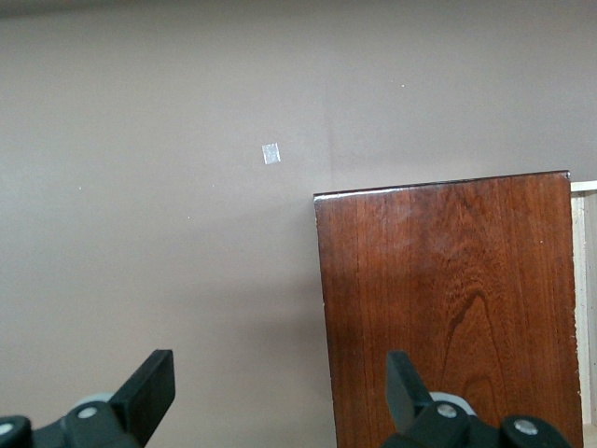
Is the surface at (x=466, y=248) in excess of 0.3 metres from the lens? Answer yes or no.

yes

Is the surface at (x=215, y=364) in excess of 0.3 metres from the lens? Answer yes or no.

yes

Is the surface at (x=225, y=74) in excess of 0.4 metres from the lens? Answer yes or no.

yes

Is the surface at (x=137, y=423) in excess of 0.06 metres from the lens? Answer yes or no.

yes

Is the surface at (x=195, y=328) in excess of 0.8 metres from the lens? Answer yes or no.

no

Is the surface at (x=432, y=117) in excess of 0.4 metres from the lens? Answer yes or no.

yes

